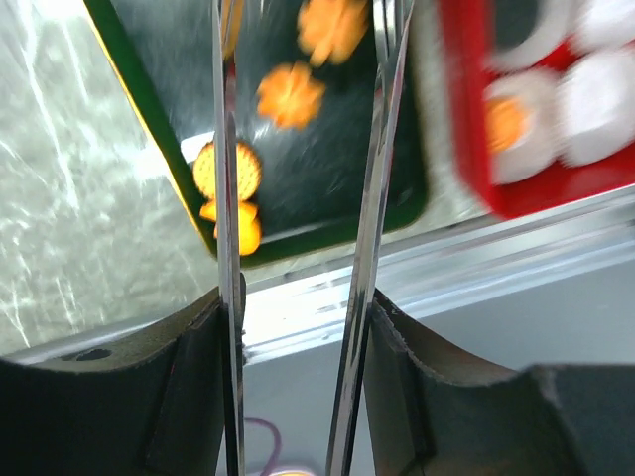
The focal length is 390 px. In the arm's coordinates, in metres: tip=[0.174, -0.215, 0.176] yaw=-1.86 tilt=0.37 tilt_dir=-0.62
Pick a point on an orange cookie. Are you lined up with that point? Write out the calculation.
Orange cookie: pixel (290, 94)
Spot straight below the gripper: (283, 152)
Gap right in the image: about 0.006 m
Gap up in the image: about 0.044 m
Image right, in the arm's axes = (cos(yaw), sin(yaw)) = (cos(-1.86), sin(-1.86)) = (-0.285, -0.958)
Image up, in the arm's axes = (-sin(yaw), cos(yaw)) = (0.958, -0.285)
Move = gap right * image right + gap up * image up = 0.006 * (-0.285, -0.958) + 0.044 * (0.958, -0.285) = (0.040, -0.018) m
Target = tip + move = (0.174, -0.215) + (0.040, -0.018) = (0.214, -0.233) m
Distance to move = sqrt(0.040^2 + (-0.018)^2) = 0.044 m
Lined up (within 0.02 m)? 0.044 >= 0.02, so no
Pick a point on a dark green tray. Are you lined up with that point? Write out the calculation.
Dark green tray: pixel (157, 40)
Spot straight below the gripper: (283, 152)
Gap right in the image: about -0.078 m
Gap up in the image: about 0.077 m
Image right, in the arm's axes = (cos(yaw), sin(yaw)) = (cos(-1.86), sin(-1.86)) = (-0.285, -0.958)
Image up, in the arm's axes = (-sin(yaw), cos(yaw)) = (0.958, -0.285)
Move = gap right * image right + gap up * image up = -0.078 * (-0.285, -0.958) + 0.077 * (0.958, -0.285) = (0.096, 0.053) m
Target = tip + move = (0.174, -0.215) + (0.096, 0.053) = (0.270, -0.162) m
Distance to move = sqrt(0.096^2 + 0.053^2) = 0.110 m
Lined up (within 0.02 m)? 0.110 >= 0.02, so no
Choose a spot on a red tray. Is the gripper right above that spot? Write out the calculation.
Red tray: pixel (559, 185)
Spot straight below the gripper: (283, 152)
Gap right in the image: about 0.195 m
Gap up in the image: about -0.015 m
Image right, in the arm's axes = (cos(yaw), sin(yaw)) = (cos(-1.86), sin(-1.86)) = (-0.285, -0.958)
Image up, in the arm's axes = (-sin(yaw), cos(yaw)) = (0.958, -0.285)
Move = gap right * image right + gap up * image up = 0.195 * (-0.285, -0.958) + (-0.015) * (0.958, -0.285) = (-0.070, -0.183) m
Target = tip + move = (0.174, -0.215) + (-0.070, -0.183) = (0.104, -0.398) m
Distance to move = sqrt((-0.070)^2 + (-0.183)^2) = 0.196 m
Lined up (within 0.02 m)? 0.196 >= 0.02, so no
